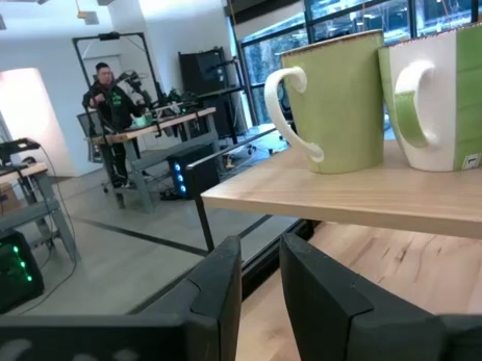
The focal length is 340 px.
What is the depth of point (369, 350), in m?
0.051
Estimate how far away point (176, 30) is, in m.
4.876
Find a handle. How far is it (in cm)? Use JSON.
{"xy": [419, 138], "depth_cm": 23.8}
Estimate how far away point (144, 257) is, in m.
2.578
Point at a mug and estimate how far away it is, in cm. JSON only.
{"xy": [331, 68], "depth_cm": 28.0}
